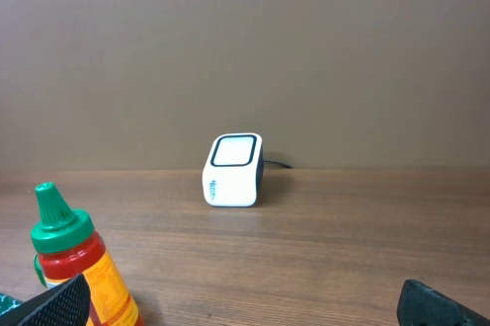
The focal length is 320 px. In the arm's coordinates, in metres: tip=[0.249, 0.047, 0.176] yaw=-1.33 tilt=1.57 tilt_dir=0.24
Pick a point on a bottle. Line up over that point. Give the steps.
Bottle: pixel (67, 242)
Spot straight below the gripper: below the image
Error right in the image ~ -0.126 m
Error up in the image ~ 0.104 m
Image right, in the arm's axes = (cos(yaw), sin(yaw)) = (cos(-1.33), sin(-1.33)) = (0.238, -0.971)
Image up, in the arm's axes = (-sin(yaw), cos(yaw)) = (0.971, 0.238)
Move = error right * image right + error up * image up = -0.126 * (0.238, -0.971) + 0.104 * (0.971, 0.238) = (0.071, 0.147) m
Target = tip + move = (0.249, 0.047) + (0.071, 0.147) = (0.320, 0.194) m
Length of the move = sqrt(0.071**2 + 0.147**2) = 0.163 m
Lined up already (within 0.02 m)? 0.163 >= 0.02, so no
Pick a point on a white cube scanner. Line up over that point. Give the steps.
White cube scanner: pixel (232, 171)
Spot straight below the gripper: below the image
Error right in the image ~ -0.036 m
Error up in the image ~ 0.394 m
Image right, in the arm's axes = (cos(yaw), sin(yaw)) = (cos(-1.33), sin(-1.33)) = (0.238, -0.971)
Image up, in the arm's axes = (-sin(yaw), cos(yaw)) = (0.971, 0.238)
Move = error right * image right + error up * image up = -0.036 * (0.238, -0.971) + 0.394 * (0.971, 0.238) = (0.374, 0.129) m
Target = tip + move = (0.249, 0.047) + (0.374, 0.129) = (0.623, 0.176) m
Length of the move = sqrt(0.374**2 + 0.129**2) = 0.396 m
Lined up already (within 0.02 m)? 0.396 >= 0.02, so no
